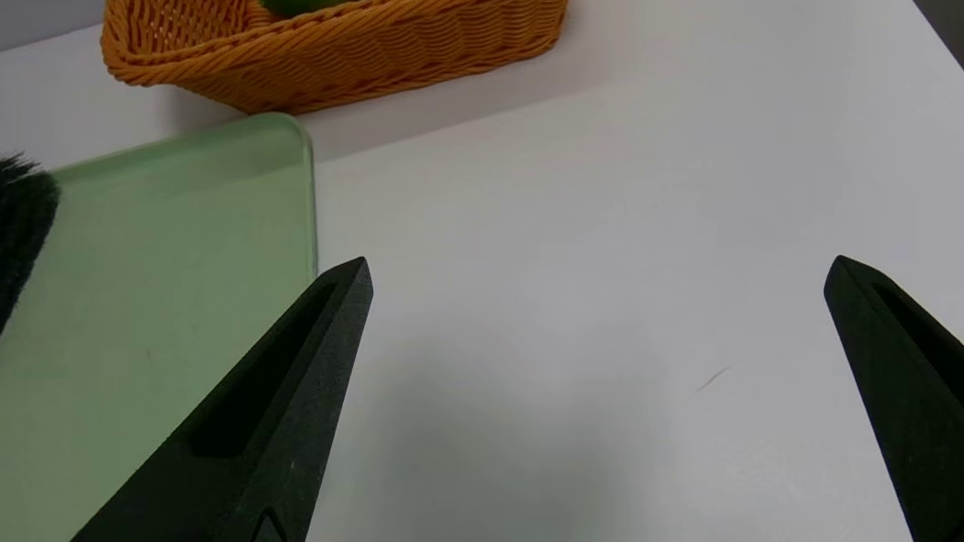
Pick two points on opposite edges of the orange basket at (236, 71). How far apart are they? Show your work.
Physical span ≈ 26.8 cm
Opposite edges: (101, 40), (556, 40)
Span in pixels = 556 - 101 = 455 px
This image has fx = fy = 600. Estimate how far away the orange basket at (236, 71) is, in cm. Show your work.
Depth = focal length × physical span / span in pixels = 600 × 26.8 / 455 = 35.3 cm
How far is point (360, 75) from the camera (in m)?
0.385
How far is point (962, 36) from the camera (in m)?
0.711
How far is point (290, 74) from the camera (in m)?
0.360
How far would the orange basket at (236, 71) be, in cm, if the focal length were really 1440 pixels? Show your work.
Depth = focal length × physical span / span in pixels = 1440 × 26.8 / 455 = 84.8 cm
